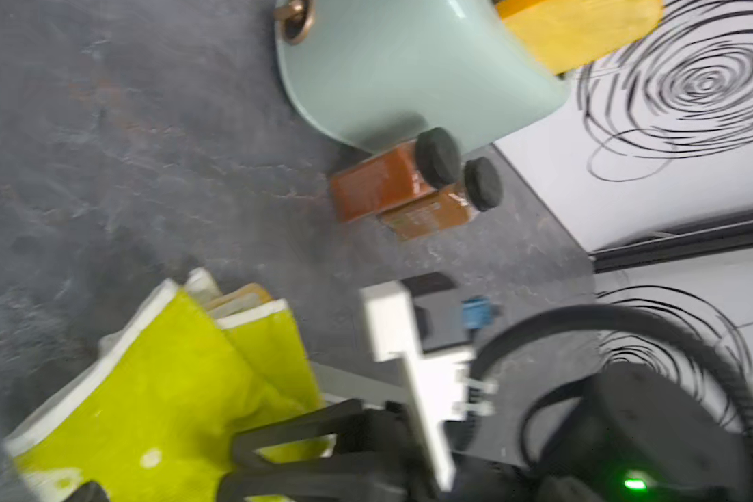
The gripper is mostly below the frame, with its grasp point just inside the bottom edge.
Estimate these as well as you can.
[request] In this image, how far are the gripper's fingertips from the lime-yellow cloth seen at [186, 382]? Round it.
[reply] Around 15 cm.
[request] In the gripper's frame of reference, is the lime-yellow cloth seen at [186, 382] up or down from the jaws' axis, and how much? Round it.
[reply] Down 7 cm.
